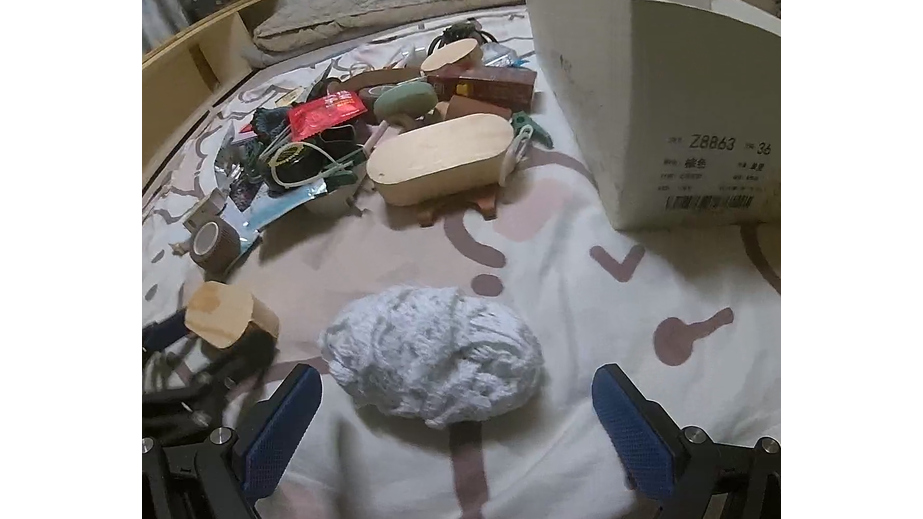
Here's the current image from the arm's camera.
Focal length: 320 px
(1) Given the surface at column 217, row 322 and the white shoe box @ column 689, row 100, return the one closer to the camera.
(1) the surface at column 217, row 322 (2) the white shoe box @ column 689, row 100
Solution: 2
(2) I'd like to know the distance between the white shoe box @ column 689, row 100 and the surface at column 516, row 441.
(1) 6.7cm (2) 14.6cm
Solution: 2
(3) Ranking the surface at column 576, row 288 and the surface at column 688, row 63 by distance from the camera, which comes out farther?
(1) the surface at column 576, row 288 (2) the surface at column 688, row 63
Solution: 1
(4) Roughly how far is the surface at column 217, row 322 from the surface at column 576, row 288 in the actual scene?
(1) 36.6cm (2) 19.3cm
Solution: 2
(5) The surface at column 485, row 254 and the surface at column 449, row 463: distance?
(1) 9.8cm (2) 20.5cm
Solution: 1
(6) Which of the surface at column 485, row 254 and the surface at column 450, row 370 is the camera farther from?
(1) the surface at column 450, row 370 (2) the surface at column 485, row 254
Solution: 2
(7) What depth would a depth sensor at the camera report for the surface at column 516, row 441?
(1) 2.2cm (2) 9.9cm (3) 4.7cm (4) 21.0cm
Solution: 2
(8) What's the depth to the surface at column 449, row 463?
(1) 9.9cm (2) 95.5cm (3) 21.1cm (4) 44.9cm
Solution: 1
